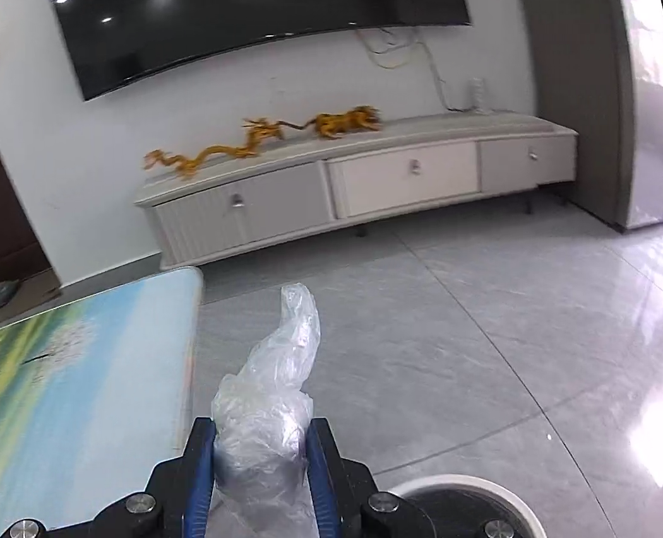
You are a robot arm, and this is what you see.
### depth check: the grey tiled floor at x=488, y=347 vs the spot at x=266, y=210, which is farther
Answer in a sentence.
Of the grey tiled floor at x=488, y=347 and the spot at x=266, y=210, the one with the larger depth is the spot at x=266, y=210.

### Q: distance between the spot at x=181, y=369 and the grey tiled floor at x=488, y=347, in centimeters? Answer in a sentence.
The estimated distance from the grey tiled floor at x=488, y=347 to the spot at x=181, y=369 is 83.3 cm.

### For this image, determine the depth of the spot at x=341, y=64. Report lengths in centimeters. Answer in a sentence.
The z-distance from the camera to the spot at x=341, y=64 is 140.5 cm.

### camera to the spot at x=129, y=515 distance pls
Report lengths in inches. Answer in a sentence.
Relative to the camera, the spot at x=129, y=515 sits at a depth of 2.3 in.

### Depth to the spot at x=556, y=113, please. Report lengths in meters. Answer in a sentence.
The z-distance from the camera to the spot at x=556, y=113 is 1.550 m.

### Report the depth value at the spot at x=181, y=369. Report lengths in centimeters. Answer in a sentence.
From the viewpoint of this photo, the spot at x=181, y=369 is 33.5 cm away.

